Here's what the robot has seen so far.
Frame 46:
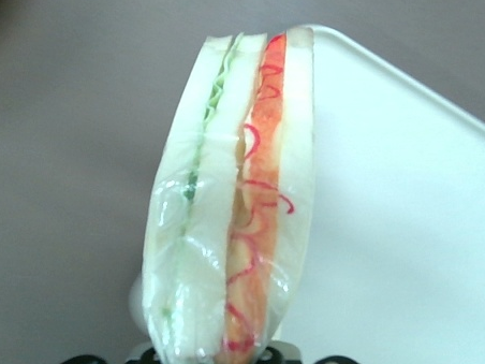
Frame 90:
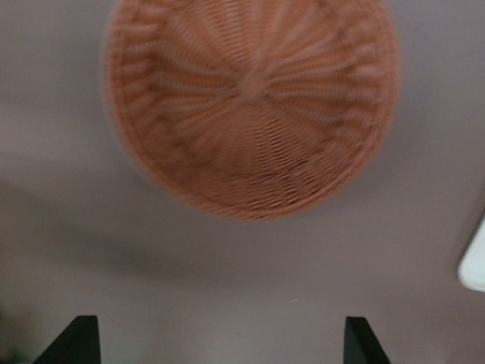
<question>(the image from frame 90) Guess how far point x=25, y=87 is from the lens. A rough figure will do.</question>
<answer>Around 49cm.</answer>
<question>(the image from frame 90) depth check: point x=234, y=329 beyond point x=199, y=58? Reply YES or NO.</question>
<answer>YES.</answer>
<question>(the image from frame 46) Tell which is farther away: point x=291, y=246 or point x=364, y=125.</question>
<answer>It's point x=364, y=125.</answer>
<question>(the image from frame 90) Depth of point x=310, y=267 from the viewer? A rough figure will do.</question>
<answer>Around 56cm.</answer>
